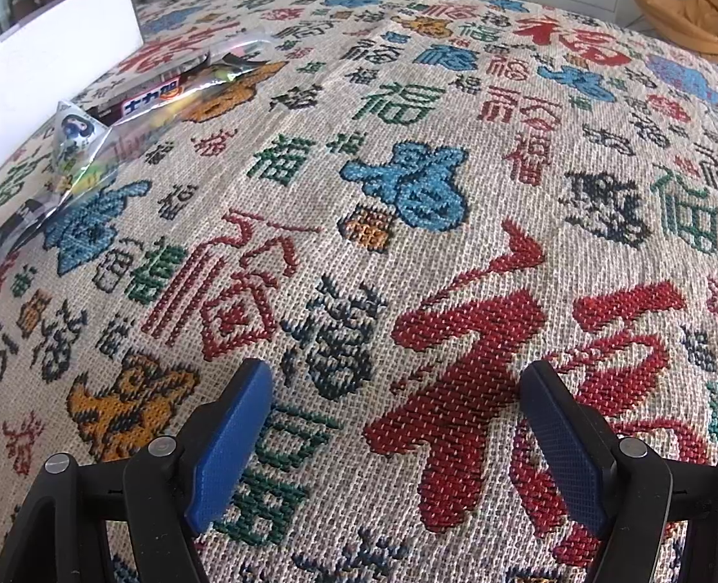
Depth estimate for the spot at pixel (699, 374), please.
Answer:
10.7 cm
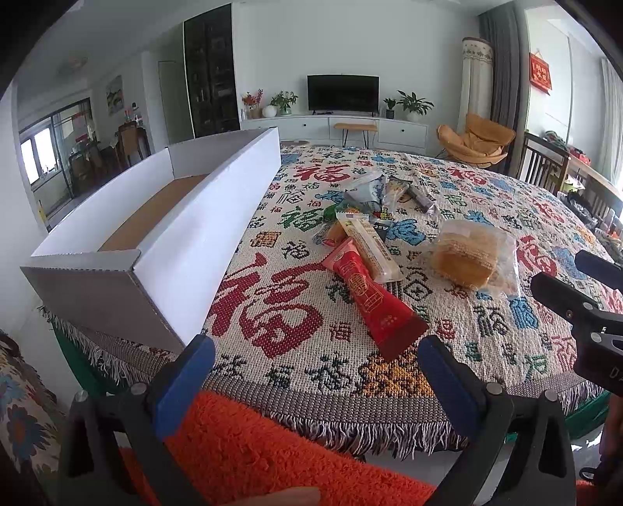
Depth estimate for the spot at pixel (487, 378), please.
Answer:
14.9 cm
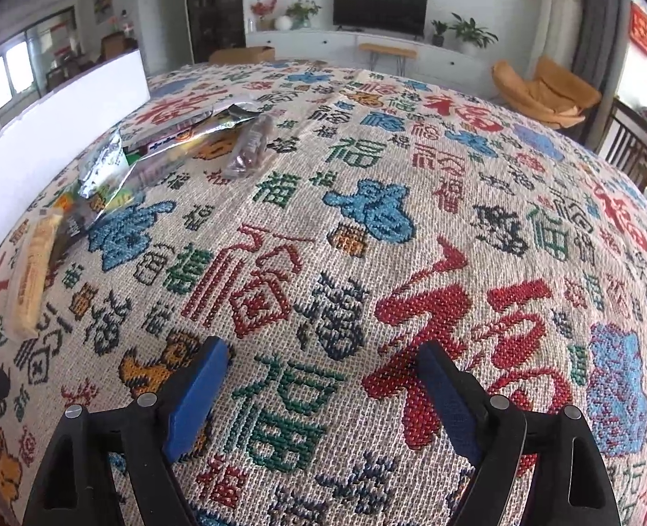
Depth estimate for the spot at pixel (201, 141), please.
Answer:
20.4 cm
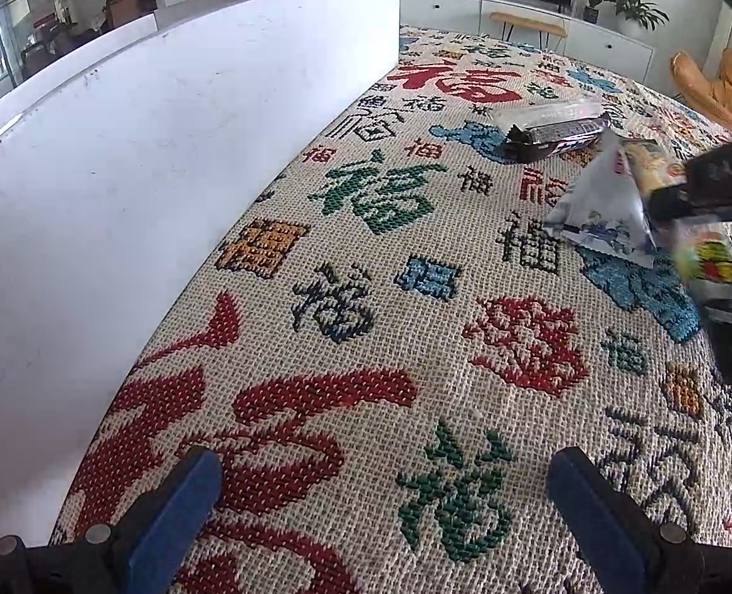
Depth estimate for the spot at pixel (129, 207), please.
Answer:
12.0 cm
